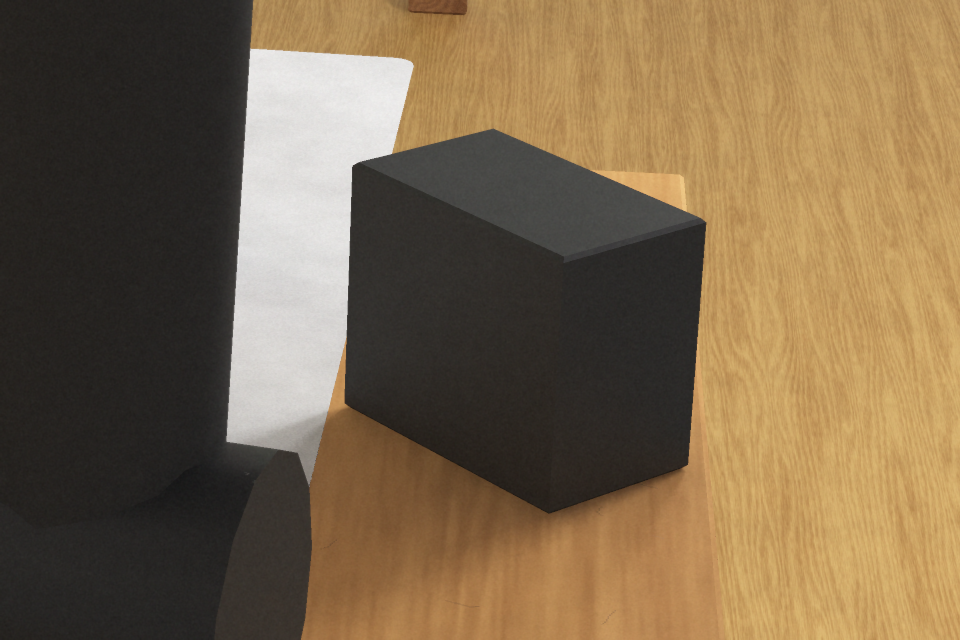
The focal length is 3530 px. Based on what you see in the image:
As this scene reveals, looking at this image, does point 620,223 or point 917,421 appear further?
point 917,421

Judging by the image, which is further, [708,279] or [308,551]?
[708,279]

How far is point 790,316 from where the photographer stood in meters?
3.793

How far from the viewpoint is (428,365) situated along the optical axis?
1177 millimetres

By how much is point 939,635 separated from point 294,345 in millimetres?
1941

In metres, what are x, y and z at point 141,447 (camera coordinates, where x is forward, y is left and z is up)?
(0.731, 0.070, -0.026)

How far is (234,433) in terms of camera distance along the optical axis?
1.193 meters

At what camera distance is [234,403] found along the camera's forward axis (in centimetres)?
121.6

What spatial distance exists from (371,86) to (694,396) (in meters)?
0.339

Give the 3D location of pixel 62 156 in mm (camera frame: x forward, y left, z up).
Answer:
(712, 84, 33)

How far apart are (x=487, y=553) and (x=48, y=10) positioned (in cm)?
44.4

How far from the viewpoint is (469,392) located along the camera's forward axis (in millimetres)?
1163

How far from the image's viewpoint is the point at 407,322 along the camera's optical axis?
1181 mm

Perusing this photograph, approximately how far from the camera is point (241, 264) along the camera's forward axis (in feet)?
4.374

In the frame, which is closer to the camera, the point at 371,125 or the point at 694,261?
the point at 694,261

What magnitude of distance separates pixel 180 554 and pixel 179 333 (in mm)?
45

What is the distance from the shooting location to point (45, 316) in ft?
2.366
